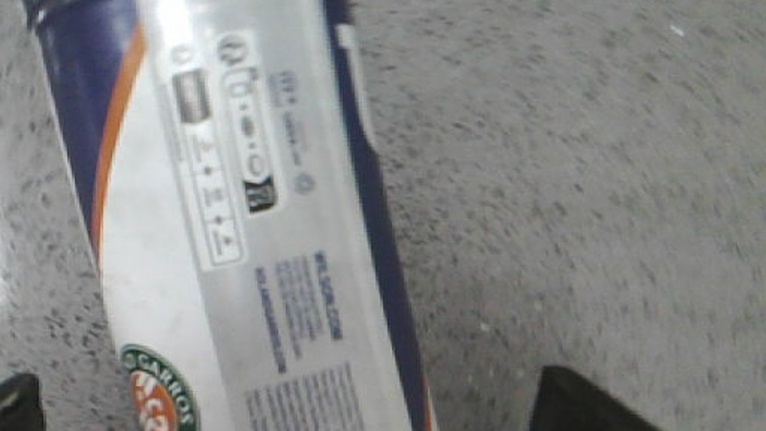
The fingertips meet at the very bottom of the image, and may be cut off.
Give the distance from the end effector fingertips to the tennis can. The straight-line distance between the gripper tips and the tennis can is 65 mm.
